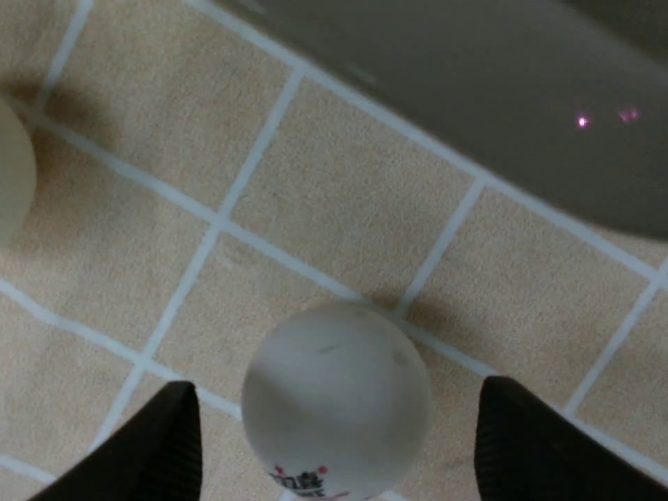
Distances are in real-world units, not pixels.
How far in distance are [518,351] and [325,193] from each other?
6.0 cm

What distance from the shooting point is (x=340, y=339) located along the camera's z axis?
0.121m

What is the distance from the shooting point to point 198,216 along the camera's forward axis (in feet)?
0.479

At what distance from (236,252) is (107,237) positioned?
0.030 metres

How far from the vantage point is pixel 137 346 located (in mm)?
152

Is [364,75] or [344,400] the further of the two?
[364,75]

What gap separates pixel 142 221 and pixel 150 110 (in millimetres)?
25

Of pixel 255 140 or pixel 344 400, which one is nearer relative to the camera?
pixel 344 400

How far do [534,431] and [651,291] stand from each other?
0.076 meters

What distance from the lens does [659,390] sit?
0.512 feet

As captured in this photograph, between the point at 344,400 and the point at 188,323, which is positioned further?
the point at 188,323

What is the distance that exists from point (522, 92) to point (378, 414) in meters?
0.078

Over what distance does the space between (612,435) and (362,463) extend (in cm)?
7.7

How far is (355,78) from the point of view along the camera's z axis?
14.1 cm

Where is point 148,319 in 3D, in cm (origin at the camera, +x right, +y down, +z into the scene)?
(-4.5, 1.7, 15.0)

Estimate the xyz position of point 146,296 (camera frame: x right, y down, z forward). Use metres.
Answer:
(-0.045, 0.011, 0.149)

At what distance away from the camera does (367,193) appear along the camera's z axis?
0.146m

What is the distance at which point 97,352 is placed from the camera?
0.152 m

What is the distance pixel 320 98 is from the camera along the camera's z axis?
142 millimetres

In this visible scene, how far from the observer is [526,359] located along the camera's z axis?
0.154 metres

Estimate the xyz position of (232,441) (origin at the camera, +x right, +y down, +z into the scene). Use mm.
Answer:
(-25, 48, 156)
